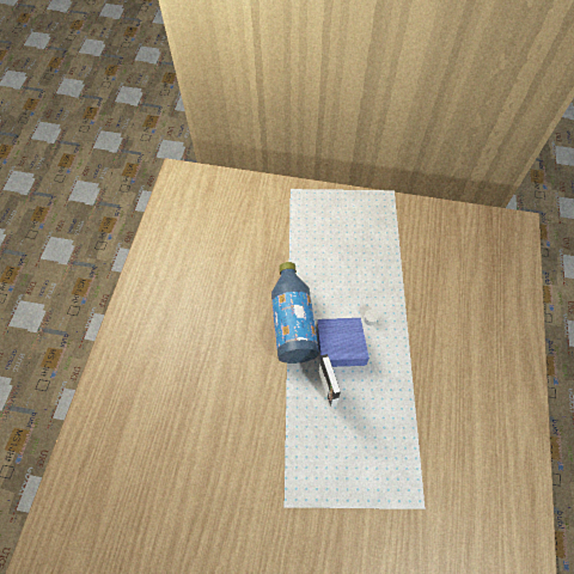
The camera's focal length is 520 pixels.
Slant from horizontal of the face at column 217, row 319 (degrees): 0°
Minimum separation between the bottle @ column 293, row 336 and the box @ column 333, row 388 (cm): 2 centimetres
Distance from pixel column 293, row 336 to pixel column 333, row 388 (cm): 11 centimetres
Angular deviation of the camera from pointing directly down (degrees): 28°
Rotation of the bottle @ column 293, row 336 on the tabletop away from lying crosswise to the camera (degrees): 84°
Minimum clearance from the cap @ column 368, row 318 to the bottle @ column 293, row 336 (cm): 9 centimetres
